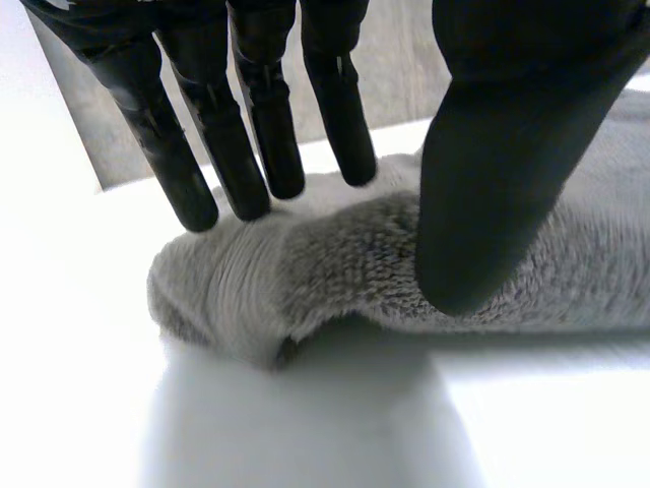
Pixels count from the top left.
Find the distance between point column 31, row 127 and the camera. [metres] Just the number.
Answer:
0.539
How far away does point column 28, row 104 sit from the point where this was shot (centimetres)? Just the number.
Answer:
54.2
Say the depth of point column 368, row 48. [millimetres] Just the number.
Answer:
660
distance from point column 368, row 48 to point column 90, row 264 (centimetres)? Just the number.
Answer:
54.3
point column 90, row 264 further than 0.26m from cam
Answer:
Yes
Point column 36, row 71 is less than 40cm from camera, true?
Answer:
No
